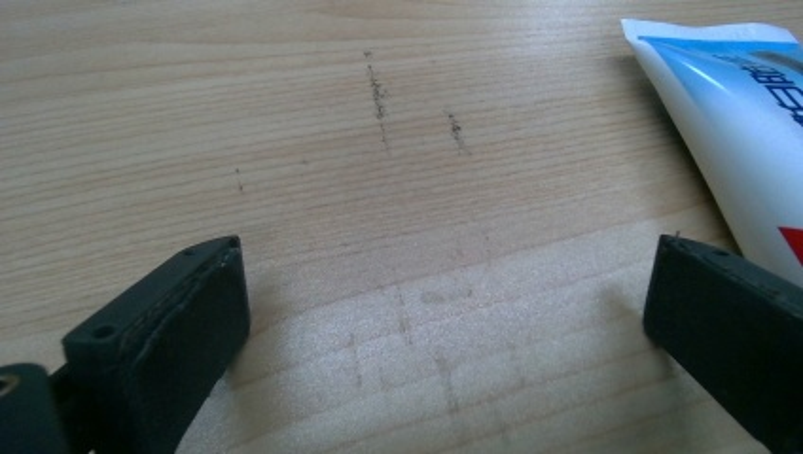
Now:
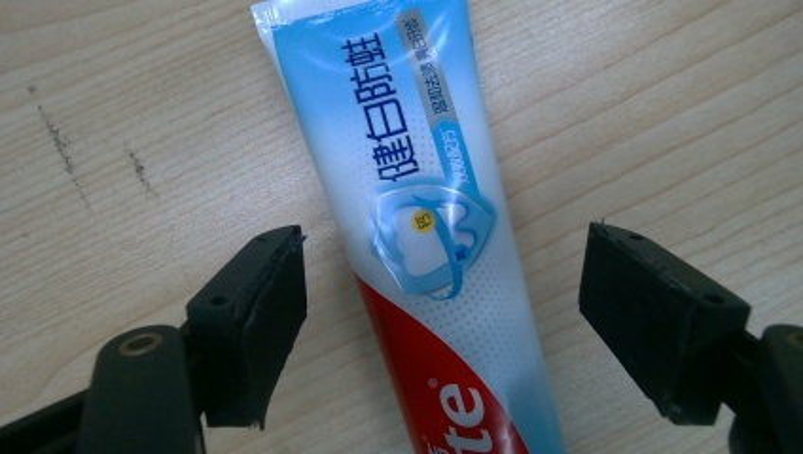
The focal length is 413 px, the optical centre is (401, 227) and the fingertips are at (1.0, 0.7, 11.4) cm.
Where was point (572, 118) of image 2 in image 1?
out of view
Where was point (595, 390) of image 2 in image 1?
out of view
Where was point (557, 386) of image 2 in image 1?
out of view
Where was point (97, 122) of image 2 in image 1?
[423, 85]
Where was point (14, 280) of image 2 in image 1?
[268, 204]
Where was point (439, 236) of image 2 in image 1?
out of view
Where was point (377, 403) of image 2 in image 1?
out of view
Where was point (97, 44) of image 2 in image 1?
[441, 36]
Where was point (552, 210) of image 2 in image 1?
out of view
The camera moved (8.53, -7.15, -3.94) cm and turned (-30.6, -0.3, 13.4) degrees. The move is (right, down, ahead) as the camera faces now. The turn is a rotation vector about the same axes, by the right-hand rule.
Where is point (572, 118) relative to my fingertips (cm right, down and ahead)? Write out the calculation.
Match in image 1: out of view, so can't triangulate
Depth by eye ≈ 12.0 cm
Right of the camera = (x − centre x) × depth ÷ focal length = (572 − 401) × 12.0 ÷ 413 = 5.0 cm
Down from the camera = (y − centre y) × depth ÷ focal length = (118 − 227) × 12.0 ÷ 413 = -3.2 cm
Offset = (right, down, depth) − fingertips = (5.0, -3.2, 12.0) − (1.0, 0.7, 11.4) = (4.0, -3.9, 0.6) cm
Would closing now pinch that exact spot? no
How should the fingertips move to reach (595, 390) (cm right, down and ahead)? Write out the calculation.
Match in image 1: out of view, so can't triangulate
Depth by eye ≈ 12.5 cm
Right of the camera = (x − centre x) × depth ÷ focal length = (595 − 401) × 12.5 ÷ 413 = 5.9 cm
Down from the camera = (y − centre y) × depth ÷ focal length = (390 − 227) × 12.5 ÷ 413 = 4.9 cm
Offset = (right, down, depth) − fingertips = (5.9, 4.9, 12.5) − (1.0, 0.7, 11.4) = (4.9, 4.2, 1.1) cm
Would closing now pinch that exact spot? no
